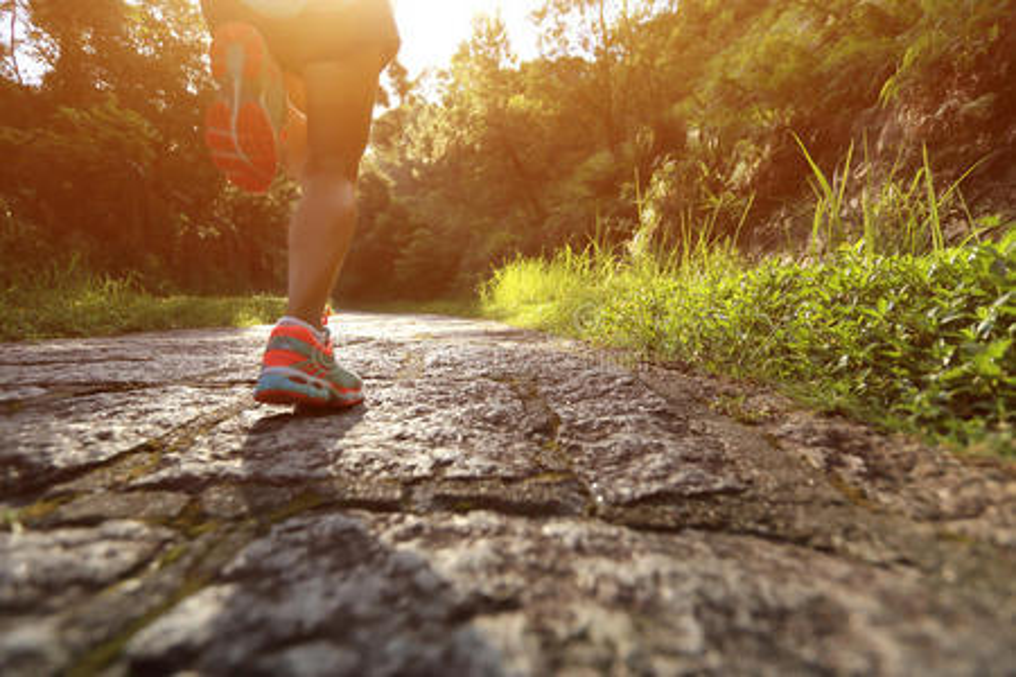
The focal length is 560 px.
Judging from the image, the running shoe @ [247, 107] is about 25.0 cm long.
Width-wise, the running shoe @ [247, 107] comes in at 11.8 cm.
